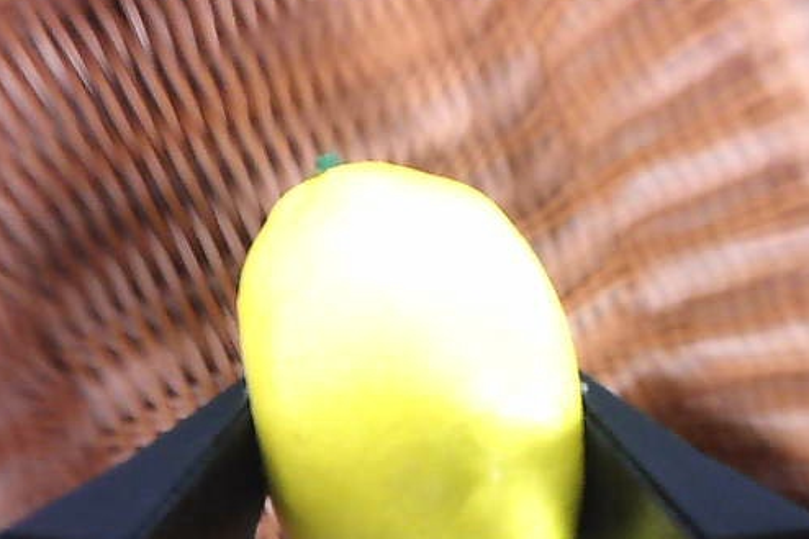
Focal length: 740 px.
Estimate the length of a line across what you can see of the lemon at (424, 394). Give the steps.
True size ≈ 4.7 cm
Opposite edges: (256, 427), (578, 366)
Size in pixels = √((578 - 256)² + (427 - 366)²) = 328 px
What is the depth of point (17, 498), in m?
0.145
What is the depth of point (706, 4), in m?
0.144
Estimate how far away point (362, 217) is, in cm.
10.6
